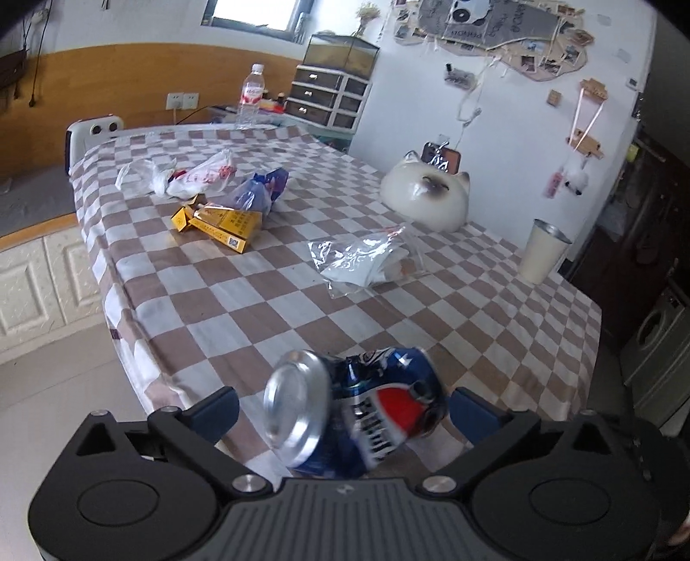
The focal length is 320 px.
Pixel (309, 47) has a depth from the camera of 117 centimeters.
Comparing pixel (271, 65) with pixel (326, 420), the object at greater depth is pixel (271, 65).
In camera coordinates, pixel (245, 49) has a depth of 118 centimeters.
Of pixel (484, 383) and pixel (412, 192), the one in front from the camera's view is pixel (484, 383).
Going straight from pixel (245, 49) to pixel (326, 420) covers 183 centimeters.
